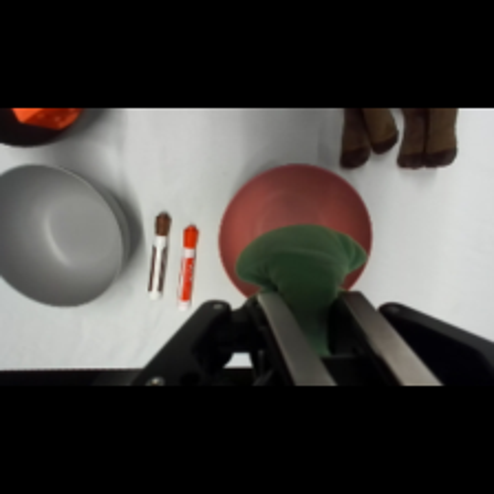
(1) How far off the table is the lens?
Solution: It's 36.0 centimetres up.
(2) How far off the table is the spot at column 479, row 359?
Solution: Its height is 28.4 centimetres.
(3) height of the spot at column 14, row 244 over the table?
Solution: Its height is 3.5 centimetres.
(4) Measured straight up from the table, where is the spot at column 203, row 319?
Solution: Its height is 26.7 centimetres.
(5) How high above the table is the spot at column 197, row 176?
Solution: It's 0.0 centimetres up.
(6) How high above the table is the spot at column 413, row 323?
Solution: It's 26.8 centimetres up.
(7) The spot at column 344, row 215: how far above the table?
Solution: Its height is 2.6 centimetres.
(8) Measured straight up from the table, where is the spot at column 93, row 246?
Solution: Its height is 0.0 centimetres.
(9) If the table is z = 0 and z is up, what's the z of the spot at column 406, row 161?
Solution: Its height is 1.6 centimetres.
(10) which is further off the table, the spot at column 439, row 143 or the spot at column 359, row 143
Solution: The spot at column 439, row 143 is higher.
